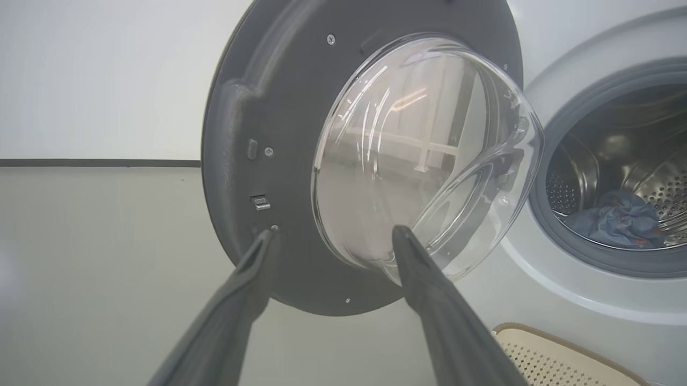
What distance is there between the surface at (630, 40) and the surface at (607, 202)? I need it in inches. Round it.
13 inches

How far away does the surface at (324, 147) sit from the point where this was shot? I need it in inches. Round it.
10 inches

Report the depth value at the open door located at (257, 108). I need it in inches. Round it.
8 inches

